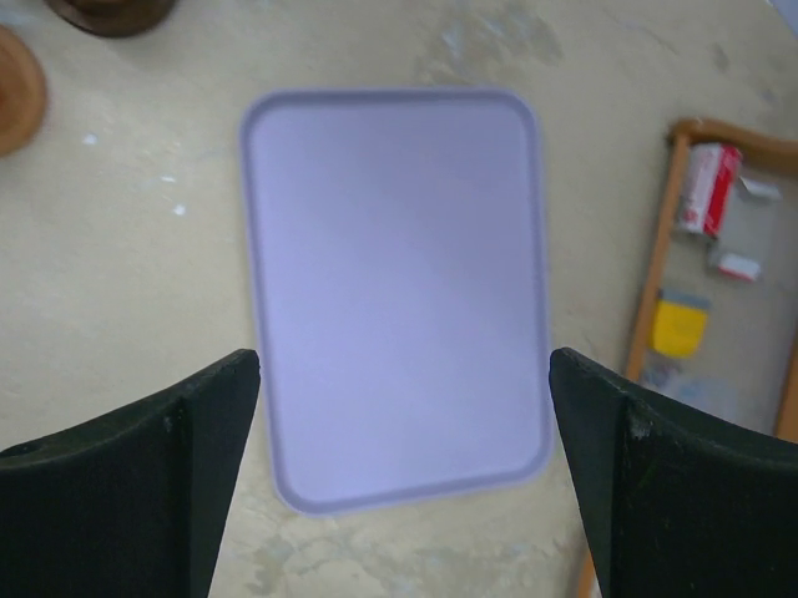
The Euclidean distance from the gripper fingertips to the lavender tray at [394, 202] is 23.5 cm.
